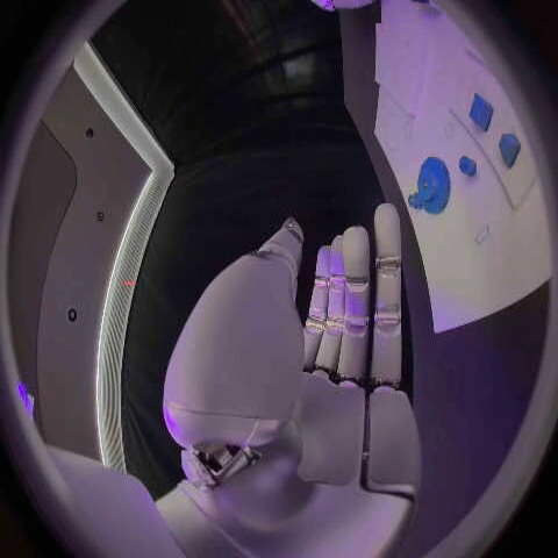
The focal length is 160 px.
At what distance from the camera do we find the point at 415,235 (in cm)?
19.2

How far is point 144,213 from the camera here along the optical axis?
1.093 metres

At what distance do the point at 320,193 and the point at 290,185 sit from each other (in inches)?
6.40

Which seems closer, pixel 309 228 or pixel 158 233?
pixel 309 228

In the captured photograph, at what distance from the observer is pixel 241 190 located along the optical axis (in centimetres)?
84.2

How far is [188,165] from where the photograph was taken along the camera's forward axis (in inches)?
48.89

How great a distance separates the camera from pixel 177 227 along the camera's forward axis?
0.990 m

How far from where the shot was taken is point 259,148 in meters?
0.897

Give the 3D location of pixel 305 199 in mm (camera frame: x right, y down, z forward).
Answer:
(109, -290, 675)

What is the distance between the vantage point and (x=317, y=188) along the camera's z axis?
665 mm

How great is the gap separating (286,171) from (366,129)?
0.516 m

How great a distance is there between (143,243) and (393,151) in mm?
1730

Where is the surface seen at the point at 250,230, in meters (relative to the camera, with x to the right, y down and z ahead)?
(-0.145, -0.186, 0.731)

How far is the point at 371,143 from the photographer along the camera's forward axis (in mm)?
302

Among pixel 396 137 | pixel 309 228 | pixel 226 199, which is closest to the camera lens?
pixel 396 137

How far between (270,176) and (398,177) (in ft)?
2.318

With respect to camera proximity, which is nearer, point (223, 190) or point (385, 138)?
point (385, 138)
